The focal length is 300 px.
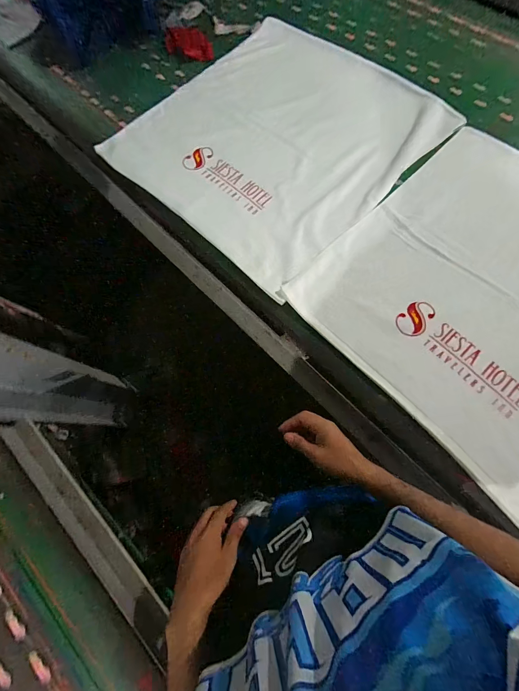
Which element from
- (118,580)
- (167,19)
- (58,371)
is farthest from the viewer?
(167,19)

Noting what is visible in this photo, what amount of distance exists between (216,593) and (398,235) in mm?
775

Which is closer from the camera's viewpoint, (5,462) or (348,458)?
(348,458)

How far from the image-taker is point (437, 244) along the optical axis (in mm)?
698

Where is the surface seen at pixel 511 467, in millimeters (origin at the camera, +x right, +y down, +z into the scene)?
(463, 225, 555)

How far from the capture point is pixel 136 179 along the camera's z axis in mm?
832

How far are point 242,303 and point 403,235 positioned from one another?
41.4 cm

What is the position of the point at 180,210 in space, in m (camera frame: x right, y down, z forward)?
(-0.206, -0.351, 0.787)

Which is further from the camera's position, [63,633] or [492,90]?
[492,90]

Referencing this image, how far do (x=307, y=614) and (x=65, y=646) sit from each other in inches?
19.40

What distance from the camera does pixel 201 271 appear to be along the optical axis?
28.91 inches

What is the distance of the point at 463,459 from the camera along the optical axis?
0.557 metres

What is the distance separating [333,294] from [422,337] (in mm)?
204

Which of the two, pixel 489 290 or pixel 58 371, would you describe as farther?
pixel 58 371

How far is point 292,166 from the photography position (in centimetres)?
80.7

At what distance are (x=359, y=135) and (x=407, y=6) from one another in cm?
72.6

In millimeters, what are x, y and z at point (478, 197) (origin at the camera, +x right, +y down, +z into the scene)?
(504, -340, 696)

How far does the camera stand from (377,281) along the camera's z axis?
68.2 cm

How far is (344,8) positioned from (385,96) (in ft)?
1.887

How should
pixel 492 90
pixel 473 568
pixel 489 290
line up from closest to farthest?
pixel 473 568 → pixel 489 290 → pixel 492 90

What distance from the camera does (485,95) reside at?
2.907 feet

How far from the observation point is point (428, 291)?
671 mm

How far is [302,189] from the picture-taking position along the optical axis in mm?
772
